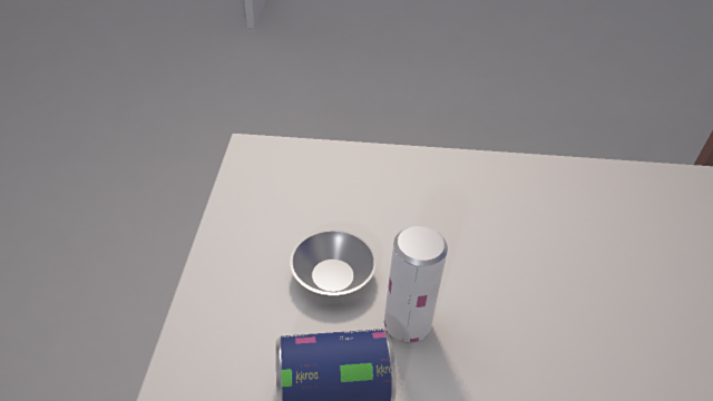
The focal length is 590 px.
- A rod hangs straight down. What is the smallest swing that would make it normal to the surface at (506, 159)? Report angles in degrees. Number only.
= 0
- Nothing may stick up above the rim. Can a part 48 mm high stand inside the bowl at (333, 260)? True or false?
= False.
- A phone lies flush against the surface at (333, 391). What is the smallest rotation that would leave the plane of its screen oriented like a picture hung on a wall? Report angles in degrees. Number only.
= 30
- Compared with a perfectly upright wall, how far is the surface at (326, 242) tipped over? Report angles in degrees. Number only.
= 42
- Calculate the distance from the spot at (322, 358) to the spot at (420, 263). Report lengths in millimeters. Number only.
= 126
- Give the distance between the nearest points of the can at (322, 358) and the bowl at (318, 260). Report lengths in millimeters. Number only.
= 63
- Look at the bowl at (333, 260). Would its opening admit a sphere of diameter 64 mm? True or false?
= True.
